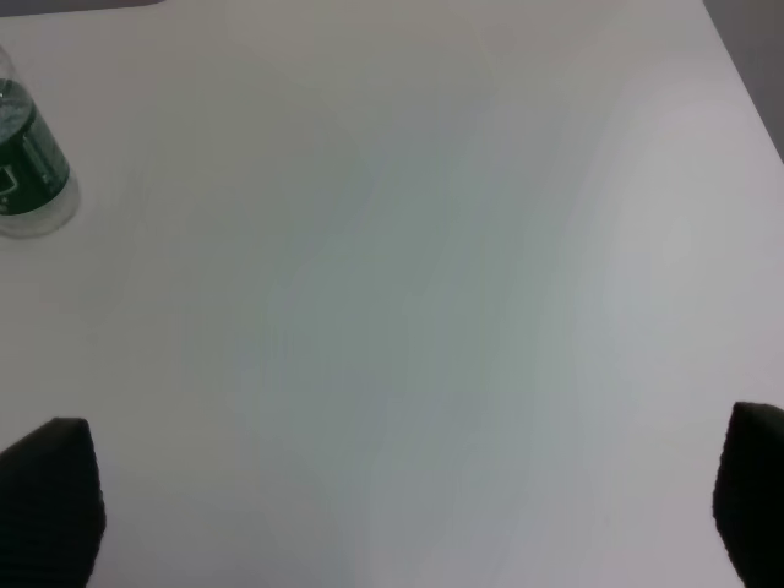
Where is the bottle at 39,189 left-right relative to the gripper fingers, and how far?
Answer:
6.9 inches to the left.
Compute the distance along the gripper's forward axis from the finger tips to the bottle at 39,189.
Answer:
10.2 inches.
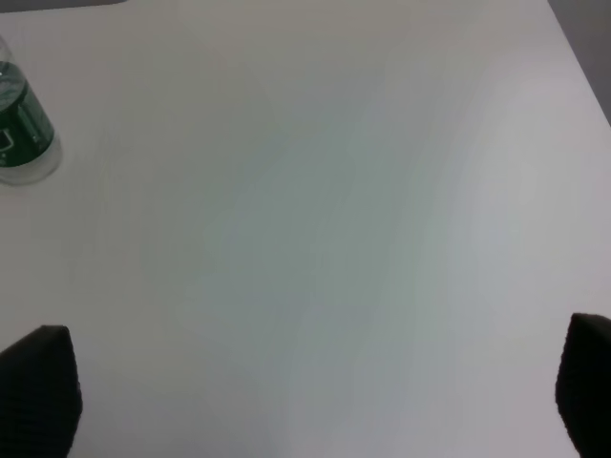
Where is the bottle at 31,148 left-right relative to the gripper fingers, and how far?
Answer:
6.9 inches to the left.
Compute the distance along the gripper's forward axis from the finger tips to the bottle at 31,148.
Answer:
10.2 inches.
